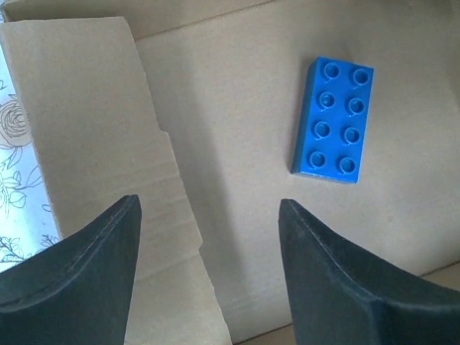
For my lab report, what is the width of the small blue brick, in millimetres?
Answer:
35
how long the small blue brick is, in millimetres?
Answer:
64
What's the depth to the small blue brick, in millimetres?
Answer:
232
